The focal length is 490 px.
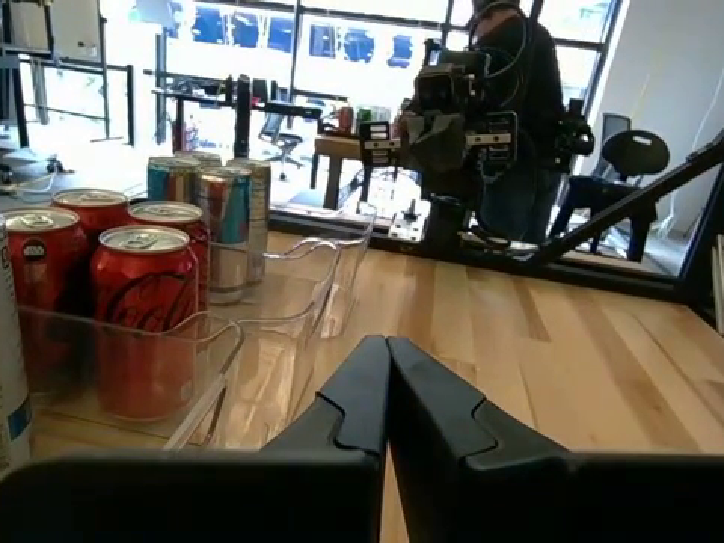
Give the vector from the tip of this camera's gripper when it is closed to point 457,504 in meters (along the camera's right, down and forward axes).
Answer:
(0.006, 0.008, -0.051)

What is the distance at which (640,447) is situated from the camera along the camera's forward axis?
34.8cm

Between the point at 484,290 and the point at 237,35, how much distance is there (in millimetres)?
3345

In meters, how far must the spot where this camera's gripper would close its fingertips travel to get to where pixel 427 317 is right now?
0.382

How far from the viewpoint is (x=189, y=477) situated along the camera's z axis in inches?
1.36

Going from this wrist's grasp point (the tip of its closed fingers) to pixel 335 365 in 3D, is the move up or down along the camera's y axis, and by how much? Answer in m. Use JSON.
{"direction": "down", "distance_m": 0.055}

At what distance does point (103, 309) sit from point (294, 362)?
0.147 m

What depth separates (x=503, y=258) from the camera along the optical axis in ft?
2.154

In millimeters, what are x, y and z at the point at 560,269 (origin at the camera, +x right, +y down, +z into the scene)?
(259, -3, 652)

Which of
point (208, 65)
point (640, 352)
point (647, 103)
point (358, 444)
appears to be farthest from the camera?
point (208, 65)

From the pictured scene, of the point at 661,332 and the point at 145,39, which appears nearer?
the point at 661,332

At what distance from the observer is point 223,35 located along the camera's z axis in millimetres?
3316

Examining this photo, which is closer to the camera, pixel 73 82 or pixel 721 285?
pixel 721 285

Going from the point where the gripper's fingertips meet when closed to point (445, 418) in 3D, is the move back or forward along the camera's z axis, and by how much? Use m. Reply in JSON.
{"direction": "back", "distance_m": 0.041}

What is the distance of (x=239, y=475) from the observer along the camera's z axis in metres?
0.035

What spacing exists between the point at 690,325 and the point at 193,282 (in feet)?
1.759

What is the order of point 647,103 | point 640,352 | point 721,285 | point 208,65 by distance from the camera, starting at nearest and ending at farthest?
point 640,352, point 721,285, point 647,103, point 208,65

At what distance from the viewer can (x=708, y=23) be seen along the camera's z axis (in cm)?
289.7

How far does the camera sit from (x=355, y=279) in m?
0.536

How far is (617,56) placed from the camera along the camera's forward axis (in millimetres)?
3020

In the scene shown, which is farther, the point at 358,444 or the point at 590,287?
the point at 590,287

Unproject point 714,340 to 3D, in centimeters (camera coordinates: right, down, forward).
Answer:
(37.6, 7.4, 53.4)

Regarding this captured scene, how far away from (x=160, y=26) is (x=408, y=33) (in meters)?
1.733

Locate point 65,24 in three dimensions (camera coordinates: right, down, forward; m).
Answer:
(-2.128, -1.769, 3.394)

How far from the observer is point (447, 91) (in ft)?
1.711

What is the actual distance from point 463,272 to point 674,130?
3178 mm

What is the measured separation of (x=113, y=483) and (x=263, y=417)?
30.4 cm
